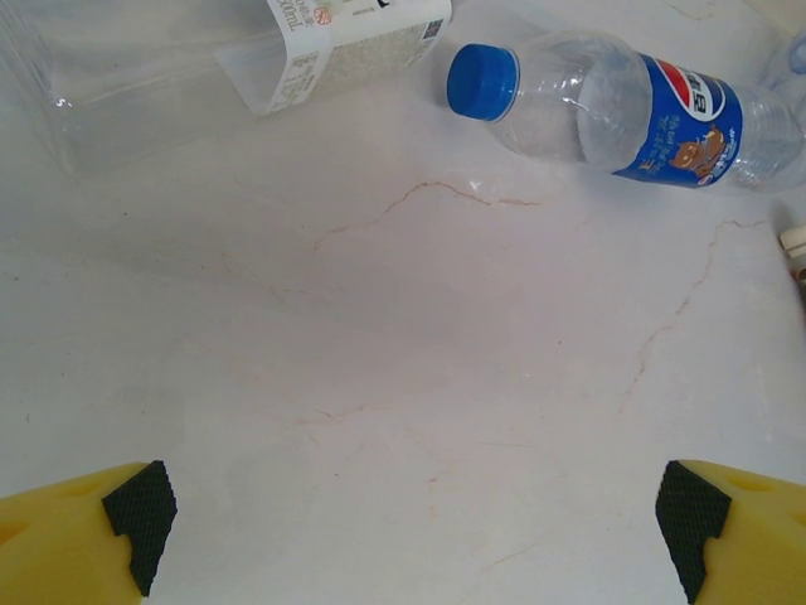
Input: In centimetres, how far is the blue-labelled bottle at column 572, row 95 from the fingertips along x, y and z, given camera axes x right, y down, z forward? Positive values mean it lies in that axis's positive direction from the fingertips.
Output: (7.7, -13.0, 13.4)
